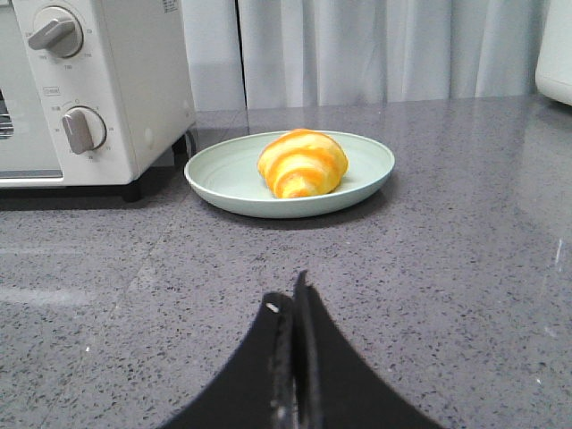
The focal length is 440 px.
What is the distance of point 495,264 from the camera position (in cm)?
28.8

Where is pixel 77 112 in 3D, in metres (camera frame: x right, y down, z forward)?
(-0.163, -0.073, 0.350)

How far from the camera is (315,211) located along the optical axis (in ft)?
1.128

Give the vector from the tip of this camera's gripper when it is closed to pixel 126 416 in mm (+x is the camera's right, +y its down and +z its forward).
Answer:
(-73, 63, 82)

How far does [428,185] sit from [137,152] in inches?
10.51

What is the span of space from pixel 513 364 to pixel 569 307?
63 millimetres

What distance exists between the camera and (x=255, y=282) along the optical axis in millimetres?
285

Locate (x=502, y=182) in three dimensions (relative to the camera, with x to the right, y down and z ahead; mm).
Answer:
(202, -20, 407)

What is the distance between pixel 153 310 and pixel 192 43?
0.552m

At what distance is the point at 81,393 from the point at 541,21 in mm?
764

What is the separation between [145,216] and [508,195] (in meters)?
0.315

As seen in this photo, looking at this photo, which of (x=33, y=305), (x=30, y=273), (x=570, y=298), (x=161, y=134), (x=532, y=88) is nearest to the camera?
(x=570, y=298)

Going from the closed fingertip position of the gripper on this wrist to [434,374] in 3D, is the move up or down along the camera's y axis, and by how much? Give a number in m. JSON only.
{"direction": "down", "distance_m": 0.048}

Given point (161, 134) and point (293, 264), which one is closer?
point (293, 264)

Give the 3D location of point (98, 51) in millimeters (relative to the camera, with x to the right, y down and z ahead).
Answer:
(-141, -116, 338)

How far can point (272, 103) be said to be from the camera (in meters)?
0.748

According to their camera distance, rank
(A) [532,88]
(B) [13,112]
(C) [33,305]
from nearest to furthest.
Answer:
(C) [33,305]
(B) [13,112]
(A) [532,88]

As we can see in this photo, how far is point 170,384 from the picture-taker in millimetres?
213

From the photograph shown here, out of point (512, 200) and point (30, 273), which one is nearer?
point (30, 273)

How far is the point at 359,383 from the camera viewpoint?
72mm

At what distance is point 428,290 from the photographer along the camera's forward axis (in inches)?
10.55

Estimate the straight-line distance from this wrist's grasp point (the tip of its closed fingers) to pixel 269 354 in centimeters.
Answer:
3.5

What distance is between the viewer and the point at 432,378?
0.207 m

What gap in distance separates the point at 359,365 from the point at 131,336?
200 millimetres

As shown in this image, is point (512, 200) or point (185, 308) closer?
point (185, 308)

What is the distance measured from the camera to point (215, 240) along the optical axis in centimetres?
34.0

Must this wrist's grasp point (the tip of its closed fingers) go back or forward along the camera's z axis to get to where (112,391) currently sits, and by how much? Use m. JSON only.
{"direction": "forward", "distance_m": 0.096}
